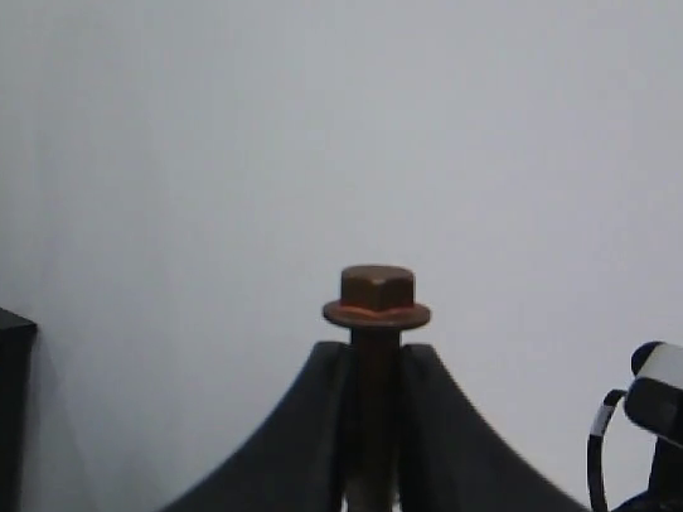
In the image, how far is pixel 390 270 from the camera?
0.116 metres

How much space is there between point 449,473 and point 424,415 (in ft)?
0.049

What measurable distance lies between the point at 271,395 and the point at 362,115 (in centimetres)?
45.3

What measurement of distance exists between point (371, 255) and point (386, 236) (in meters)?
0.036

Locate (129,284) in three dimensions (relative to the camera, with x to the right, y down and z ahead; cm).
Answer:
(-38.5, 5.1, 115.9)

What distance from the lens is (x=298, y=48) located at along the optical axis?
35.05 inches

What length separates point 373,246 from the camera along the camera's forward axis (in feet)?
2.791

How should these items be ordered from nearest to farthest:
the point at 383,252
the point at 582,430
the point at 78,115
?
the point at 582,430, the point at 383,252, the point at 78,115

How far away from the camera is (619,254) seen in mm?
669

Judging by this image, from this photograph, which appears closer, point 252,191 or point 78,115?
point 252,191

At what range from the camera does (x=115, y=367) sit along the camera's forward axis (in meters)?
1.201

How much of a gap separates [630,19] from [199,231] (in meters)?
0.705

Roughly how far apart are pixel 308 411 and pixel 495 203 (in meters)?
0.686

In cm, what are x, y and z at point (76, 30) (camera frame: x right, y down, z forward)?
(-50.1, -42.7, 118.9)

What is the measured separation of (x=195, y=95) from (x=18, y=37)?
0.551 m

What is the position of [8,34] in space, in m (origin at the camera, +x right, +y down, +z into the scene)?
(-0.700, -0.466, 1.328)

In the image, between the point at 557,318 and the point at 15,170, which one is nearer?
the point at 557,318

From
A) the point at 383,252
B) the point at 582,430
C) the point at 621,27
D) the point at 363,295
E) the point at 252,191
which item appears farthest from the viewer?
the point at 252,191

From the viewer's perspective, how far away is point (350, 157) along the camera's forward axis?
0.856 meters

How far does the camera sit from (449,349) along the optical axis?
0.803 m

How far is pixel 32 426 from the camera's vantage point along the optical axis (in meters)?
1.386

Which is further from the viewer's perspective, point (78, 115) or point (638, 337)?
point (78, 115)

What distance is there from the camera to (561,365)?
72.2cm
